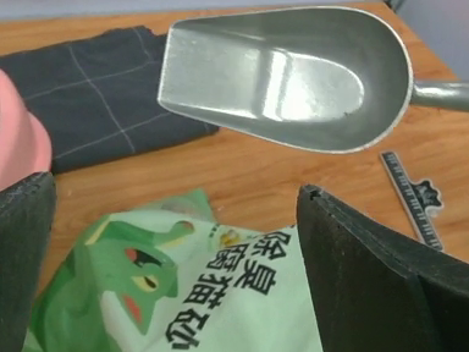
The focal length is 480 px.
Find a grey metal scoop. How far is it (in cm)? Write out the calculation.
Position in the image: (316, 78)
Edges: (351, 152), (371, 13)
Apparent span = sqrt((371 - 351)^2 + (152 - 13)^2) = 140 px
Real span: about 7.6 cm
Distance from the camera = focal length * real span / apparent span = 480 * 7.6 / 140 = 26.1 cm
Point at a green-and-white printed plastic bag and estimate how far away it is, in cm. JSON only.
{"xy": [175, 315], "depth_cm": 29.4}
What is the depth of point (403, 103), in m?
0.245
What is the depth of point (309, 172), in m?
0.593
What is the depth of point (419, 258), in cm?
8.8
